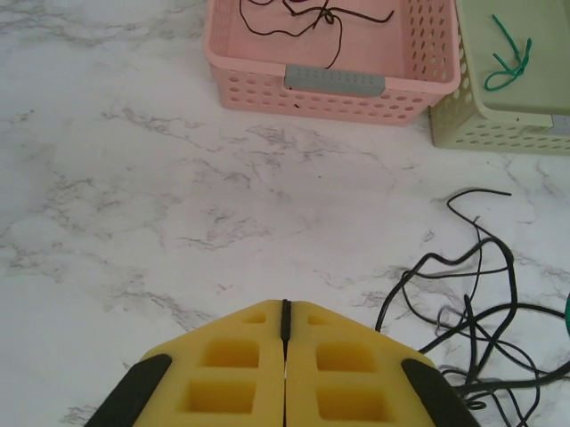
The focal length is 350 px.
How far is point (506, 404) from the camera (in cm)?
29.6
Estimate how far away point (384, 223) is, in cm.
33.0
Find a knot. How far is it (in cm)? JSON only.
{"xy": [517, 71], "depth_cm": 37.8}
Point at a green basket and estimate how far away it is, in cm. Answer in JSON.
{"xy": [523, 117], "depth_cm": 27.4}
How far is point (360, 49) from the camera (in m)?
0.38
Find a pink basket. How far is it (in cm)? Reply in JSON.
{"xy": [412, 49], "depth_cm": 36.3}
